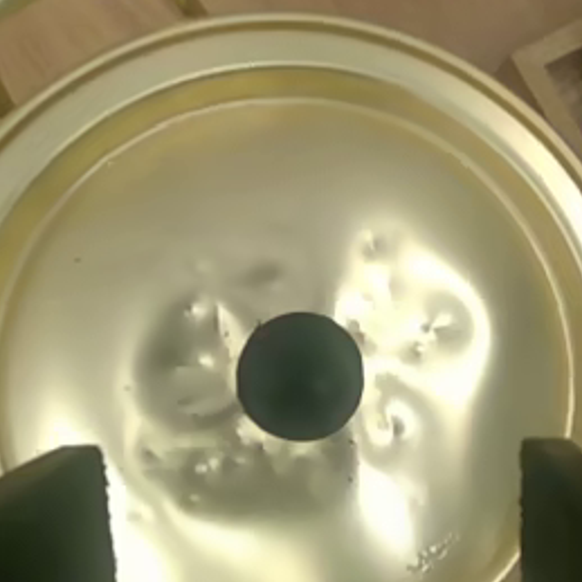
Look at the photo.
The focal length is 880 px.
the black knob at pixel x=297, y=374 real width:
2.5 cm
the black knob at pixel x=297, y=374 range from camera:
17.0 cm
